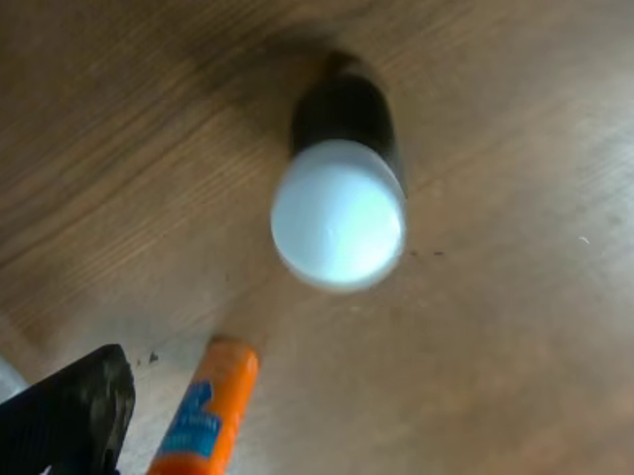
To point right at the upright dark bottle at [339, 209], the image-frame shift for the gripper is up.
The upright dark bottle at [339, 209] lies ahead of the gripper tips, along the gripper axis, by 3cm.
